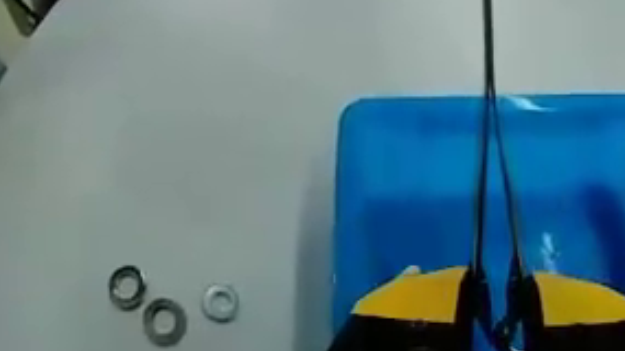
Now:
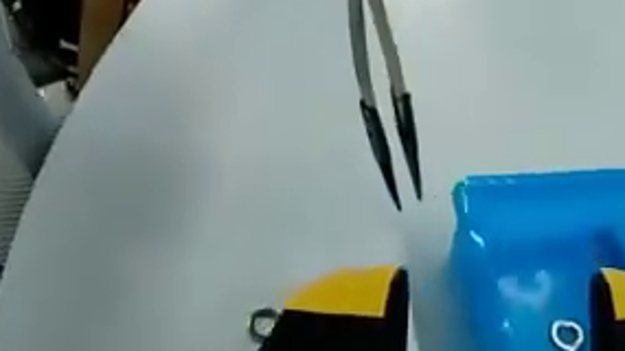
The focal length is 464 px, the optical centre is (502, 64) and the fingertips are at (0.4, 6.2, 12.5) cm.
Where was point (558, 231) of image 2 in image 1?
[546, 172]
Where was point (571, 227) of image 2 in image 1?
[561, 168]
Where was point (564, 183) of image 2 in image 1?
[557, 110]
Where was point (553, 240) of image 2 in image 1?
[542, 183]
